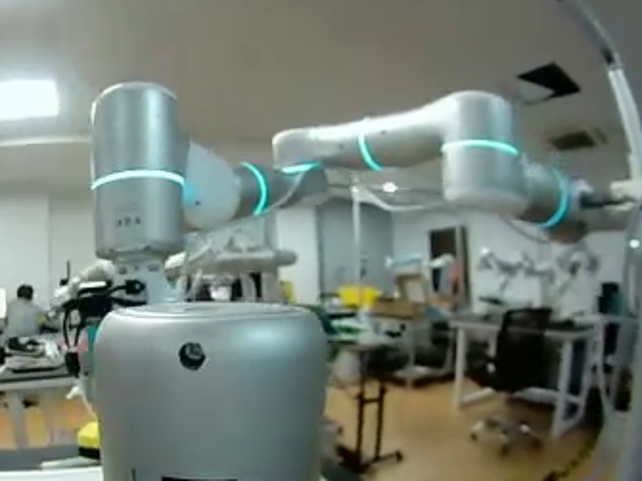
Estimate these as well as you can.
Along the camera's viewing axis, the point at (322, 242) is 17 ft out.
The vector from the point at (441, 317) to the point at (257, 102) has a length of 9 ft.
The point at (537, 432) has a depth from the camera of 8 ft.
